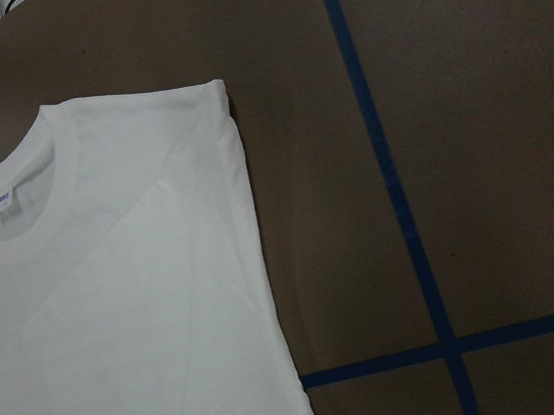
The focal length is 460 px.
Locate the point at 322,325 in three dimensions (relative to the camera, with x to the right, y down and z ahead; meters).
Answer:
(0.033, 0.085, 0.331)

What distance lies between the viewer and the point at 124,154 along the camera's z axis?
15.57 inches

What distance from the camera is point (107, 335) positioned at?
0.40 meters

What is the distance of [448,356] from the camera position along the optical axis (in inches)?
11.81

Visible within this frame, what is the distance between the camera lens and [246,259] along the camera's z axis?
0.35m

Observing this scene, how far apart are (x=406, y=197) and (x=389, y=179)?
1.7 centimetres

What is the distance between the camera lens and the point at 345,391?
12.75 inches

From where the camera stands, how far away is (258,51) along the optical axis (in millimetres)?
352

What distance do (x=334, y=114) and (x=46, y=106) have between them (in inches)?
10.60

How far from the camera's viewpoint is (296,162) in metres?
0.34

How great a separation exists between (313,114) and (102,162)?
0.19m

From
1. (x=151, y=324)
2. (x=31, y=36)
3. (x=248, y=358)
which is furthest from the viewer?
(x=31, y=36)

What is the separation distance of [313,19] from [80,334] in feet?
1.08

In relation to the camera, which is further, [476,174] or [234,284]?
[234,284]

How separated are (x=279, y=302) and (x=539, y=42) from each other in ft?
0.79

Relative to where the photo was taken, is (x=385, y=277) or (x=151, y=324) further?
(x=151, y=324)

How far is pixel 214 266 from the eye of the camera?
35.9 centimetres

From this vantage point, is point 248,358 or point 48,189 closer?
point 248,358

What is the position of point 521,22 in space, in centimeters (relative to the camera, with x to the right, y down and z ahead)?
(15.1, -11.4, 28.8)

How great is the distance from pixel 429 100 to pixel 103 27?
0.28m

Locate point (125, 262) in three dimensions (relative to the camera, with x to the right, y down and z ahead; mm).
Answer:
(-130, 47, 392)

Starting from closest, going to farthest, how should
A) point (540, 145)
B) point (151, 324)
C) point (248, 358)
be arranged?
point (540, 145), point (248, 358), point (151, 324)

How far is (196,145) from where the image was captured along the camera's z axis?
0.37 meters
